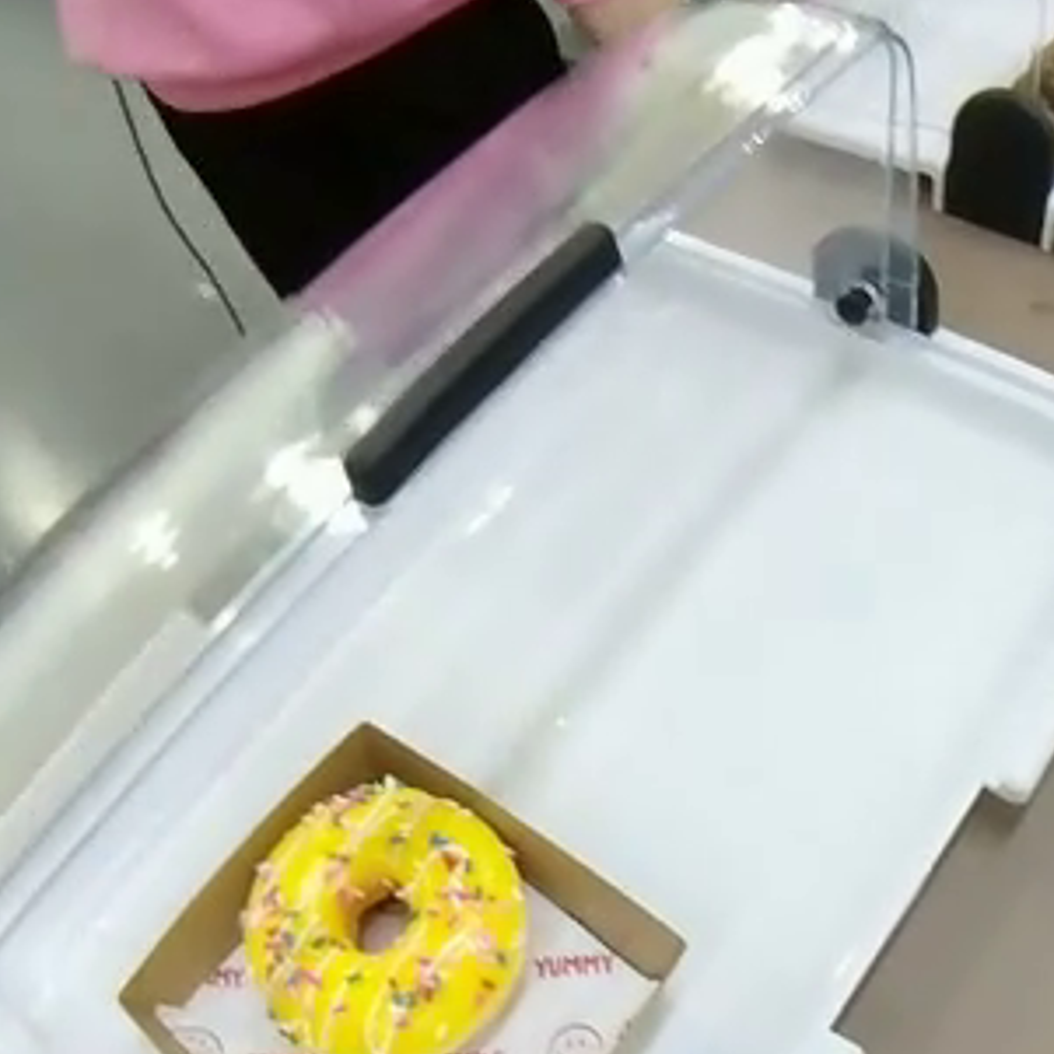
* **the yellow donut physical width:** 0.093 m
